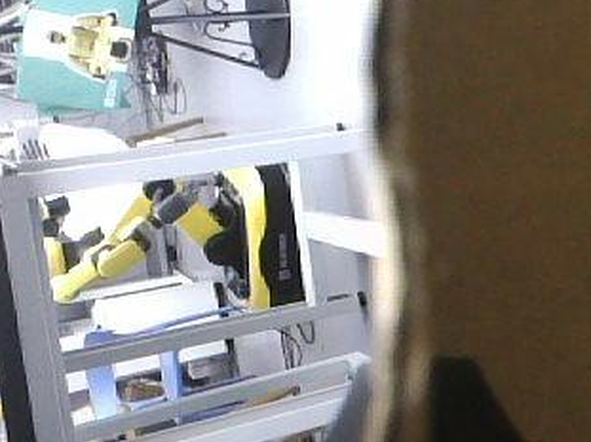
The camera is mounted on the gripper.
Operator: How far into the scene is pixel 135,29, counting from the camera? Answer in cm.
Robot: 309.5
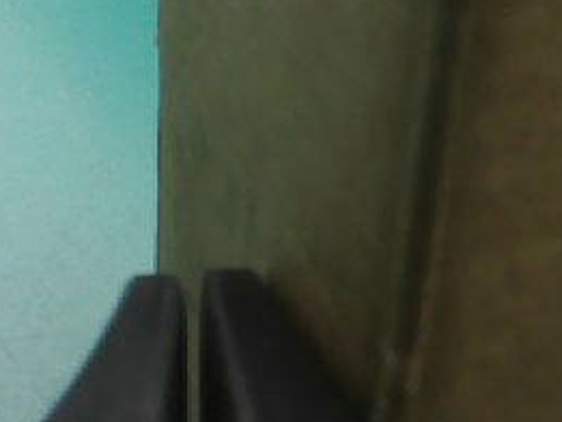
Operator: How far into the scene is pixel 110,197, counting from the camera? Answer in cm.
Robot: 64.2
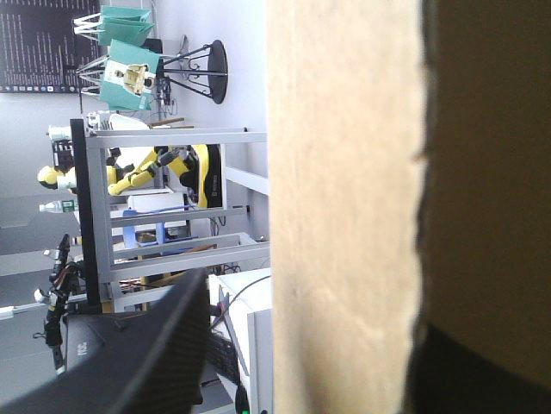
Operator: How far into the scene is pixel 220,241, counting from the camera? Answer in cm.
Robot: 325.9
